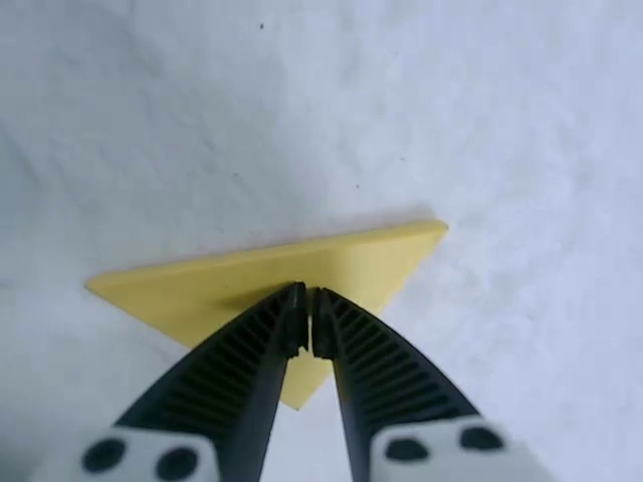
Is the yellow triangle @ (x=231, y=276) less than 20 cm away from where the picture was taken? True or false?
True.
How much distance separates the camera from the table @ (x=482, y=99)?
12.1 cm.
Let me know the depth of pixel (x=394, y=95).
Roughly 11.9 cm from the viewpoint.
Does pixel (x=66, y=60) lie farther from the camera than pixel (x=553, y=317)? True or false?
False.
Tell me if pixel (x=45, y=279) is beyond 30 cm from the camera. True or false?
False.
